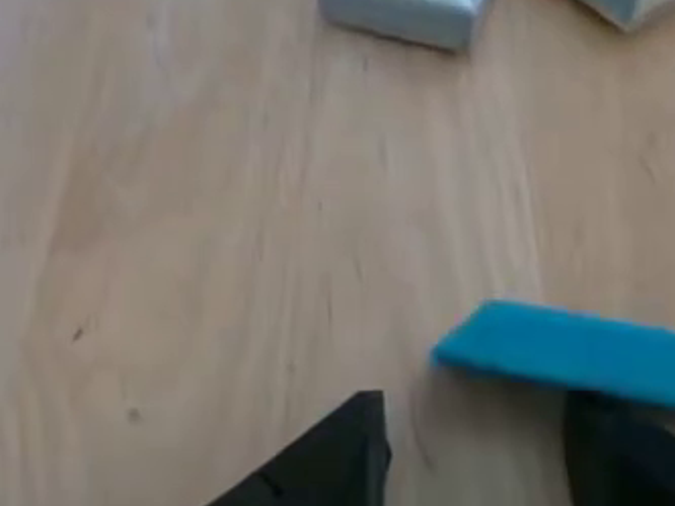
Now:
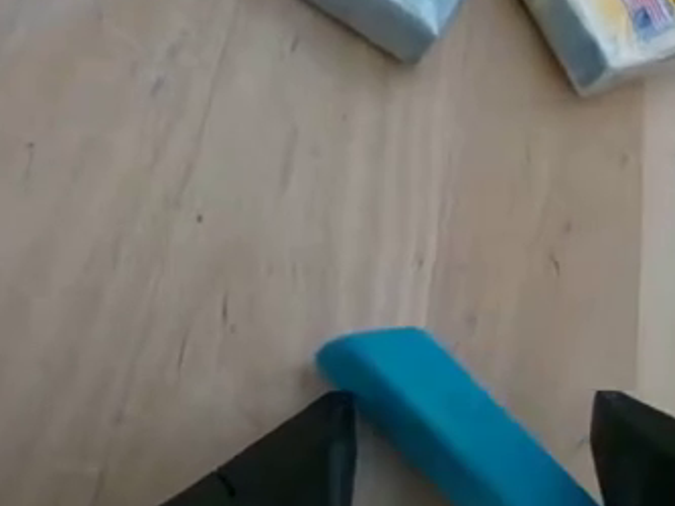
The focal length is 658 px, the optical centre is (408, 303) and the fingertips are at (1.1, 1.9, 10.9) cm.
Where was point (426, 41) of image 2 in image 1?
[468, 22]
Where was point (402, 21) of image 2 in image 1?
[442, 13]
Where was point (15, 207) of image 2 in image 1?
[181, 232]
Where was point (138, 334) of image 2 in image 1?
[291, 300]
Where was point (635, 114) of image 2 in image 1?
out of view
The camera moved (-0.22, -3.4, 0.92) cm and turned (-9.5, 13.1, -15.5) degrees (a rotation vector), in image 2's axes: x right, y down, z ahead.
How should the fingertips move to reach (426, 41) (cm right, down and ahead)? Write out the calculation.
In image 1: (468, 22)
Lens distortion: small
With the camera's turn undone = (468, 22) rotated by (9.5, -13.1, 15.5) degrees = (412, -106)
Disparity in y = -106 - 41 = -147 px
Pixels from centre = -106 - 303 = -409 px
Depth = (focal length * move down - pixels from centre * move ahead) / disparity = (658 * (-3.4) - (-409) * 0.92) / (-147) = (-2237.2 - (-376.28)) / (-147) = -1860.92 / (-147) = 12.7 cm
Right of the camera = (x - centre x) * depth / focal length = (426 - 408) * 12.7 / 658 = 0.3 cm
Down from the camera = (y - centre y) * depth / focal length = (41 - 303) * 12.7 / 658 = -5.1 cm
From the fingertips = (right, down, depth) - fingertips = (0.3, -5.1, 12.7) - (1.1, 1.9, 10.9) = (-0.8, -7.0, 1.8) cm
Between the fingers? no
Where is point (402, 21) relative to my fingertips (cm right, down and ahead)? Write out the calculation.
In image 1: (442, 13)
Lens distortion: small
With the camera's turn undone = (442, 13) rotated by (9.5, -13.1, 15.5) degrees = (388, -127)
Disparity in y = -127 - 21 = -148 px
Pixels from centre = -127 - 303 = -430 px
Depth = (focal length * move down - pixels from centre * move ahead) / disparity = (658 * (-3.4) - (-430) * 0.92) / (-148) = (-2237.2 - (-395.6)) / (-148) = -1841.6 / (-148) = 12.4 cm
Right of the camera = (x - centre x) * depth / focal length = (402 - 408) * 12.4 / 658 = -0.1 cm
Down from the camera = (y - centre y) * depth / focal length = (21 - 303) * 12.4 / 658 = -5.3 cm
From the fingertips = (right, down, depth) - fingertips = (-0.1, -5.3, 12.4) - (1.1, 1.9, 10.9) = (-1.2, -7.2, 1.5) cm
Between the fingers? no
